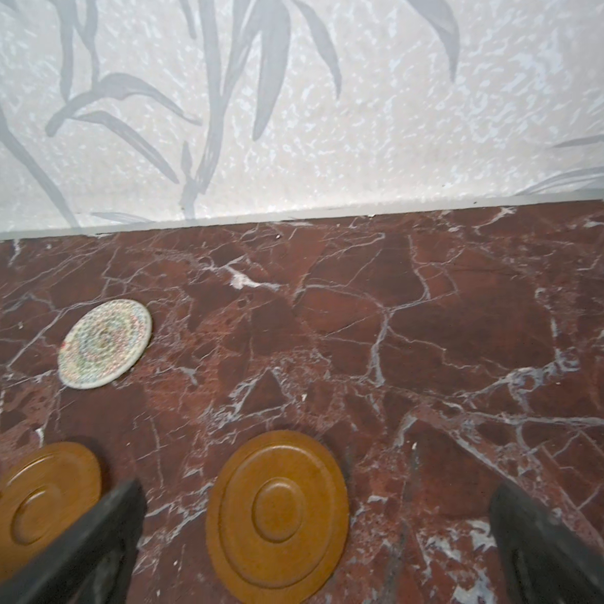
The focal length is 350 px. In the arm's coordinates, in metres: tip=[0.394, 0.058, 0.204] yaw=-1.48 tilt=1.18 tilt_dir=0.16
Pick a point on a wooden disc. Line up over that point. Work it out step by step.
Wooden disc: at (278, 504)
Where the gripper would land: (353, 570)
Error right in the image ≈ -0.055 m
Error up in the image ≈ 0.039 m
Image right, in the arm's axes = (cos(yaw), sin(yaw)) = (cos(-1.48), sin(-1.48)) = (0.091, -0.996)
Image up, in the arm's axes = (-sin(yaw), cos(yaw)) = (0.996, 0.091)
Move = error right * image right + error up * image up = -0.055 * (0.091, -0.996) + 0.039 * (0.996, 0.091) = (0.034, 0.058) m
Goal = tip + move = (0.394, 0.058) + (0.034, 0.058) = (0.428, 0.116) m
Length of the move = sqrt(0.034^2 + 0.058^2) = 0.067 m
Lined up already (within 0.02 m)? 0.067 >= 0.02, so no
